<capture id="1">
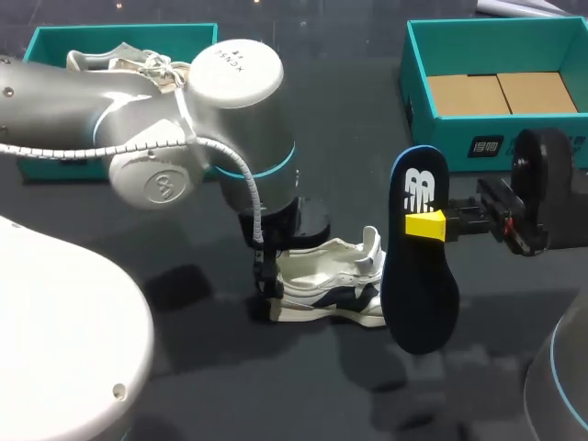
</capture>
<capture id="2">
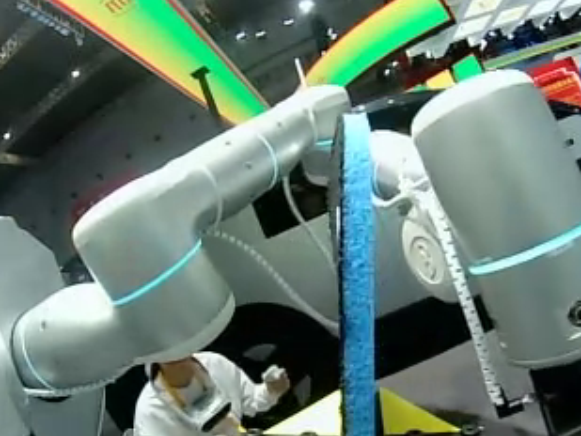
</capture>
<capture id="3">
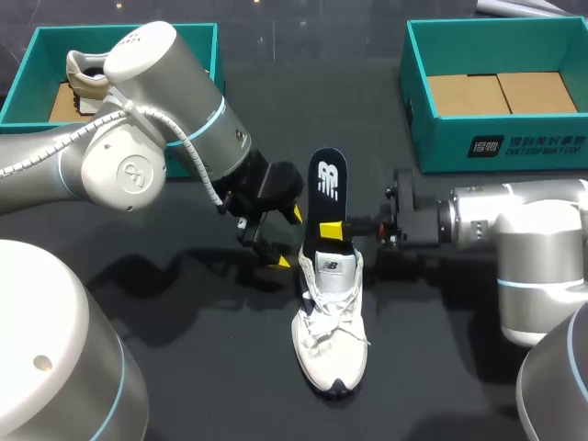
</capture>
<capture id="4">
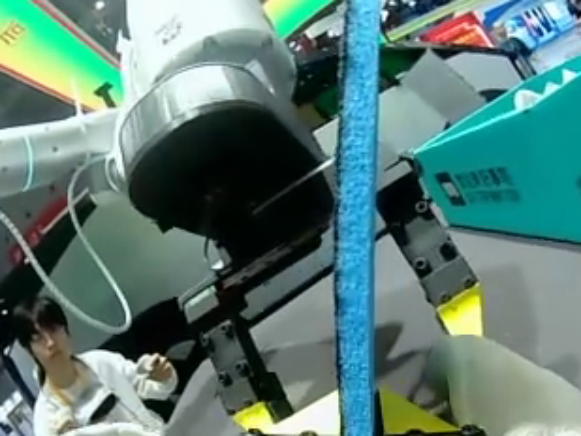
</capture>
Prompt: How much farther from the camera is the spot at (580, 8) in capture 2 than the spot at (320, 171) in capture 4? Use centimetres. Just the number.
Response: 532

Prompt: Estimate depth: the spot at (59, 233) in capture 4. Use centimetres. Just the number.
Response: 265

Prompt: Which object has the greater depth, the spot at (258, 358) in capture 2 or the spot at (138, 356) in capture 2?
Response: spot at (258, 358) in capture 2

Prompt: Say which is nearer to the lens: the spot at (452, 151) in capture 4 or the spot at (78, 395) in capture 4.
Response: spot at (452, 151) in capture 4

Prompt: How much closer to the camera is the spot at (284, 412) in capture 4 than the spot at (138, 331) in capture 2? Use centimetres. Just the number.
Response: 21

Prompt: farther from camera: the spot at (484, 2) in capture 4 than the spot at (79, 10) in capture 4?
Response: yes

